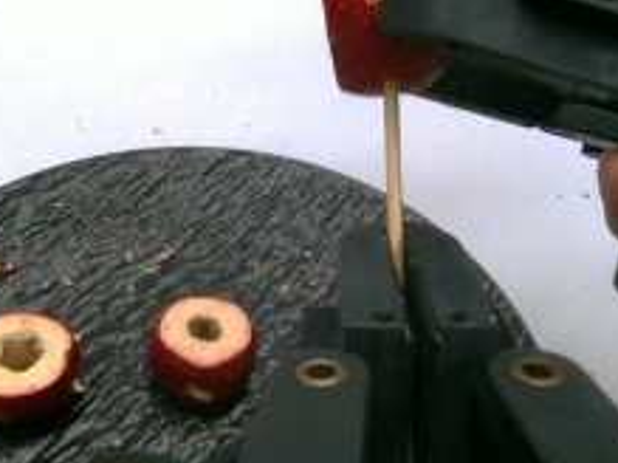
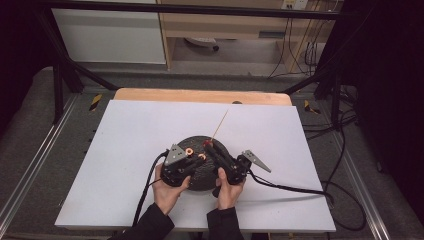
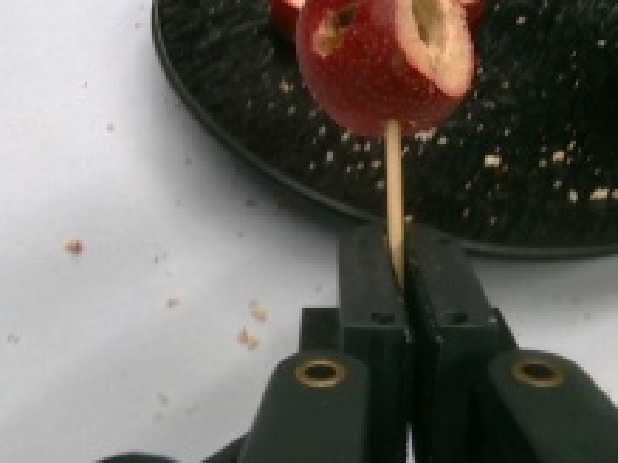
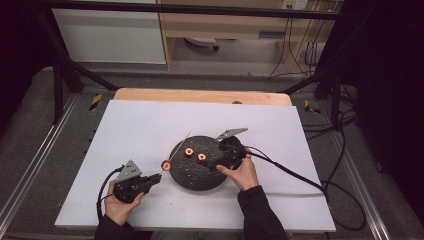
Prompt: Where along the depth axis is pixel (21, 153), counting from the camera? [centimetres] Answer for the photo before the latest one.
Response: 18.7 cm

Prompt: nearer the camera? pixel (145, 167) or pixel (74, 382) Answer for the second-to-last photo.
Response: pixel (74, 382)

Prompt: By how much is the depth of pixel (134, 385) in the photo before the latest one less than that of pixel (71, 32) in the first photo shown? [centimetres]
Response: 18.8 cm

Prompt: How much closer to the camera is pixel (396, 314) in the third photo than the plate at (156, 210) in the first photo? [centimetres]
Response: 14.7 cm

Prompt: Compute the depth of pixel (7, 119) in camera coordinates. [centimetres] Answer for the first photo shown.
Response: 27.3 cm

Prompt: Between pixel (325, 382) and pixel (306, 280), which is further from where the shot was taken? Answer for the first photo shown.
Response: pixel (306, 280)

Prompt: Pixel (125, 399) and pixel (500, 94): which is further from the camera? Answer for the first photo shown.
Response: pixel (125, 399)

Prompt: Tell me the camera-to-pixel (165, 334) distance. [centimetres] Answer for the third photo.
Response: 15.3 cm

